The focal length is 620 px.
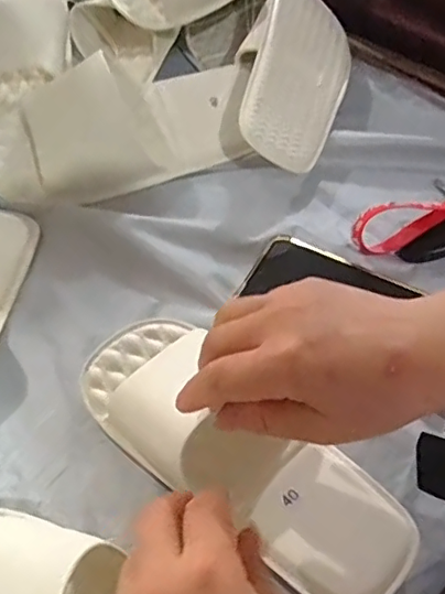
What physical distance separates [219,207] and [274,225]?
4.9 centimetres

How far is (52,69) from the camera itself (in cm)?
59.4

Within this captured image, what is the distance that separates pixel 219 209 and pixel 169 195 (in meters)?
0.04

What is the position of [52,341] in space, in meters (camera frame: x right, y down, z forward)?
(-0.122, 0.032, 0.443)

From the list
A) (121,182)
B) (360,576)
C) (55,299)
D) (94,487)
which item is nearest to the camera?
(360,576)

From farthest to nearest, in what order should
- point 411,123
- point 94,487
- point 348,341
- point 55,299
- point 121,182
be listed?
1. point 411,123
2. point 121,182
3. point 55,299
4. point 94,487
5. point 348,341

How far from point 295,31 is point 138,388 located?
0.37m

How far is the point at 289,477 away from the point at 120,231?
0.777 ft

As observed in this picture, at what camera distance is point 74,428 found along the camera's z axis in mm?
403

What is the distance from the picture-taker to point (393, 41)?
2.064 ft

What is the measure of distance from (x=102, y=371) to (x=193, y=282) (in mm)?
102

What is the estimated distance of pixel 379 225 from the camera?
1.664 ft

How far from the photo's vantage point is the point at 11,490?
377 millimetres

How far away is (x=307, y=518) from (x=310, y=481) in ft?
0.07

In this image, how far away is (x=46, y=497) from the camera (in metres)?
0.37

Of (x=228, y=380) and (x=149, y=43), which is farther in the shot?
(x=149, y=43)

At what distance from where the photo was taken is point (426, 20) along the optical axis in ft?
1.93

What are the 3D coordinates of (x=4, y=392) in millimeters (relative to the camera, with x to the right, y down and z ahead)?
(-149, 66, 420)

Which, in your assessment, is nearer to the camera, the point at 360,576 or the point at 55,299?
the point at 360,576

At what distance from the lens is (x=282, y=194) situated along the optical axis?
1.731 ft

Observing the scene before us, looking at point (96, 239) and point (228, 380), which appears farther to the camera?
point (96, 239)

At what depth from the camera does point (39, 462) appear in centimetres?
39.0

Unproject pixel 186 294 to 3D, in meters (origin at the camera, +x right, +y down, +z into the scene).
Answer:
(-0.027, -0.001, 0.463)
